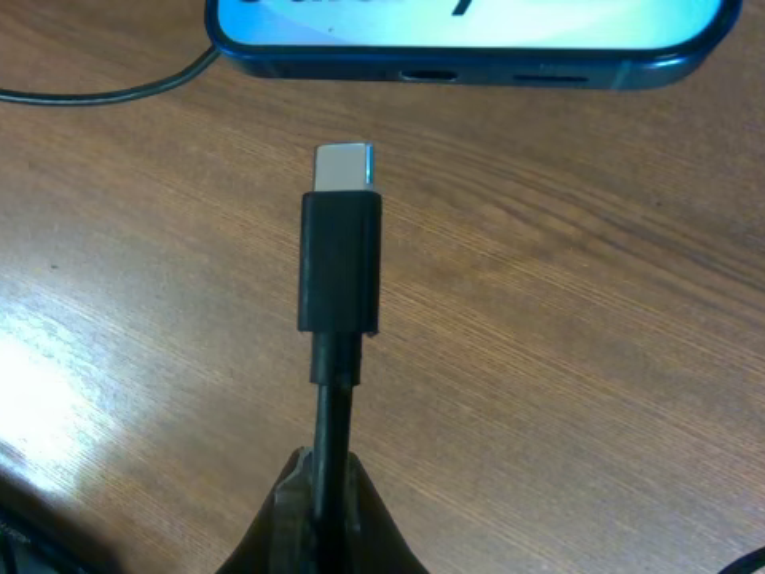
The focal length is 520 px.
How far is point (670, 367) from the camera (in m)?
0.290
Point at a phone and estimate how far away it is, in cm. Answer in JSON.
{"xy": [612, 45], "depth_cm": 6.7}
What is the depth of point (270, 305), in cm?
34.6
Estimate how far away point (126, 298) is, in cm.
37.0
